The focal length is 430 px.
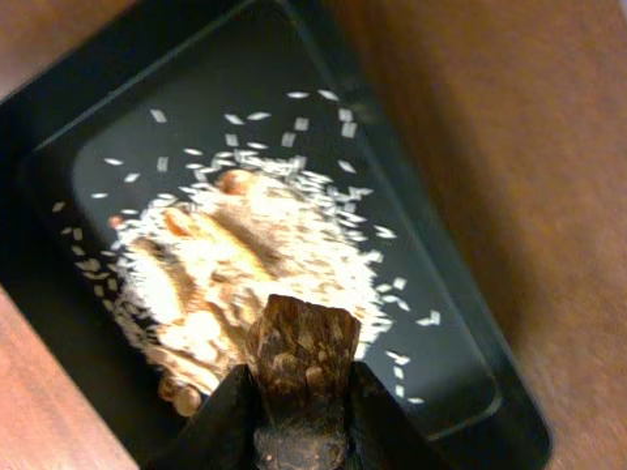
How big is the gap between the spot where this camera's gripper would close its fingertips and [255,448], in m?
0.016

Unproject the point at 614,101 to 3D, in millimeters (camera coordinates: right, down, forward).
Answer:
(145, -64, 205)

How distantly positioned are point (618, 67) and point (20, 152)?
295mm

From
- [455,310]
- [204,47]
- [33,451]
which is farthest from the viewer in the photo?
[33,451]

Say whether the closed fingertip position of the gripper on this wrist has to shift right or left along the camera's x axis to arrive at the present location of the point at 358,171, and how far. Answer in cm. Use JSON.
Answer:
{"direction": "right", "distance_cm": 2.5}

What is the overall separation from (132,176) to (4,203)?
0.064m

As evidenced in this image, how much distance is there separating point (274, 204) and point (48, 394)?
18.5 centimetres

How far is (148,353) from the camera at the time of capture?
233 mm

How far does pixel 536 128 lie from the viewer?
0.687 ft

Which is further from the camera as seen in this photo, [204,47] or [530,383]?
[530,383]

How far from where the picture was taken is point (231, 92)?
20.3 centimetres

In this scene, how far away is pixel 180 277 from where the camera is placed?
0.222 m

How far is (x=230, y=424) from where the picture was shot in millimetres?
68

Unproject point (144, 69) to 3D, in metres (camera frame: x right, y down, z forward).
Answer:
(-0.081, -0.079, 0.201)

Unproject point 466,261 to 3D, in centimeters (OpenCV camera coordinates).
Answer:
(8.0, 1.4, 22.2)

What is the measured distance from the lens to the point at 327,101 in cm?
20.2

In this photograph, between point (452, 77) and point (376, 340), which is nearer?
point (452, 77)

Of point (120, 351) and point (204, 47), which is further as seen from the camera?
point (120, 351)

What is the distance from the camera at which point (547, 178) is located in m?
0.214

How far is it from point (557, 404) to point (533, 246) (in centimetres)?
9.5

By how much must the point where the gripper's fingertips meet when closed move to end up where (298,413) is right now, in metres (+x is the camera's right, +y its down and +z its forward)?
(0.000, 0.002, -0.010)

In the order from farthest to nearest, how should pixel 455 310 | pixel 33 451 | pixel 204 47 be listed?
pixel 33 451 > pixel 455 310 > pixel 204 47

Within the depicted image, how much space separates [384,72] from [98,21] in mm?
140

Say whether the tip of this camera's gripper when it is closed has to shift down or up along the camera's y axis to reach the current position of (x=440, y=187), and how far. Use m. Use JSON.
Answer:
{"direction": "up", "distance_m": 0.058}

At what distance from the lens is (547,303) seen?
22.7 centimetres

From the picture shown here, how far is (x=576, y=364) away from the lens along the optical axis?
0.235 m

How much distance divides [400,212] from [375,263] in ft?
0.094
